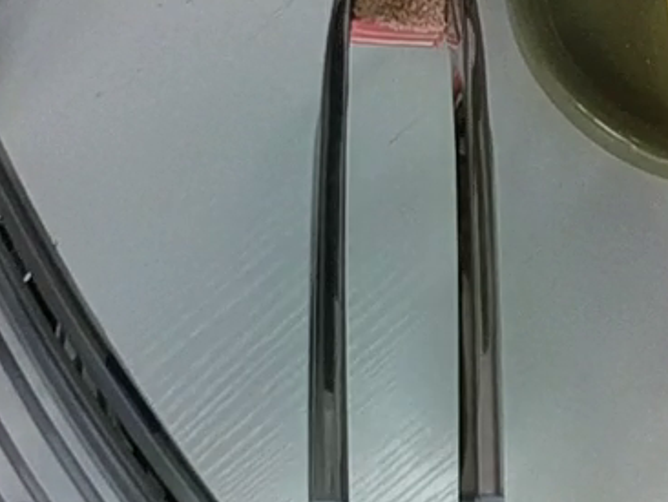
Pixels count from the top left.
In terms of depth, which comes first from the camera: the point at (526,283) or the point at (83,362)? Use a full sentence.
Weighing the point at (526,283) against the point at (83,362) for camera distance, the nearer is the point at (526,283).
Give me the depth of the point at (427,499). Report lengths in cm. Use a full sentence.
Looking through the camera, the point at (427,499) is about 23.4 cm away.
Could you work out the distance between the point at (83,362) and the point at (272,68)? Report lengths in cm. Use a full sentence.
Measured point to point, the point at (83,362) and the point at (272,68) are 16.1 cm apart.
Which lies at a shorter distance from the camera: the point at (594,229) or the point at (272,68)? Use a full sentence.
Comparing how far the point at (594,229) and the point at (272,68) are from the camera, the nearer is the point at (594,229).
